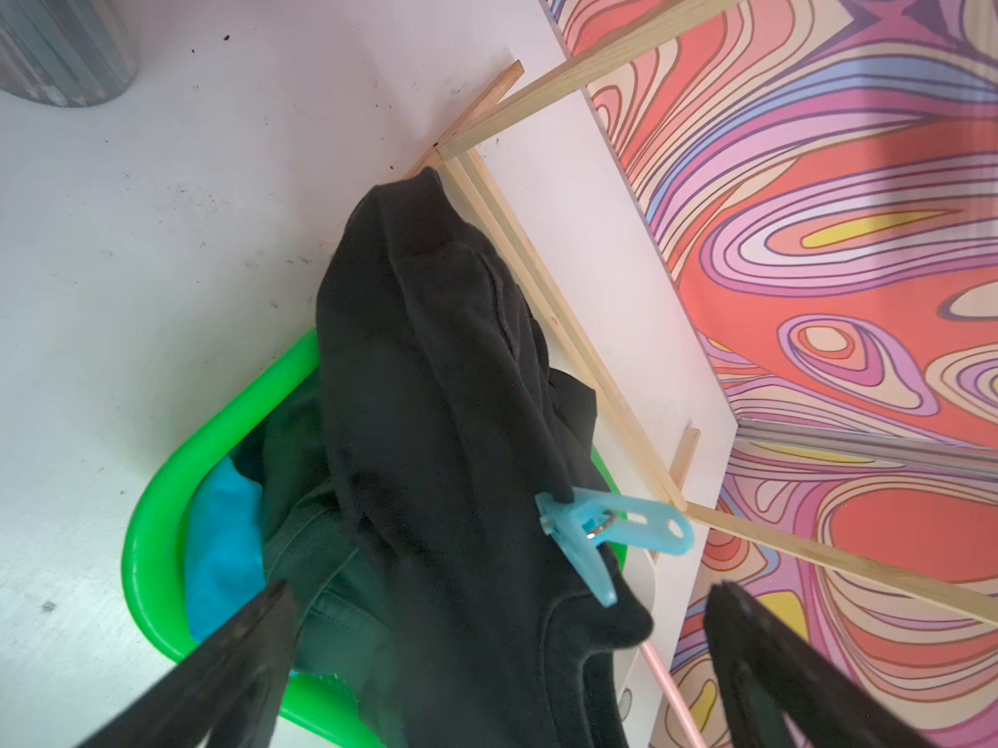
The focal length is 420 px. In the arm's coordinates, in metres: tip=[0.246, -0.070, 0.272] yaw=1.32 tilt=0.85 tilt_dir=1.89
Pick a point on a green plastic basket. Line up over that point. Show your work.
Green plastic basket: pixel (155, 517)
Spot straight below the gripper: (268, 459)
Gap right in the picture ≈ -0.047 m
Gap up in the picture ≈ -0.014 m
Picture right, in the arm's axes = (cos(yaw), sin(yaw)) = (cos(1.32), sin(1.32)) = (0.248, 0.969)
Picture up, in the arm's axes = (-sin(yaw), cos(yaw)) = (-0.969, 0.248)
Move = gap right · picture right + gap up · picture up = -0.047 · (0.248, 0.969) + (-0.014) · (-0.969, 0.248) = (0.002, -0.049) m
Target = tip + move = (0.246, -0.070) + (0.002, -0.049) = (0.248, -0.119) m
Distance to move = √(0.002² + (-0.049)²) = 0.049 m
Lined up before the move (within 0.02 m)? 0.049 ≥ 0.02, so no
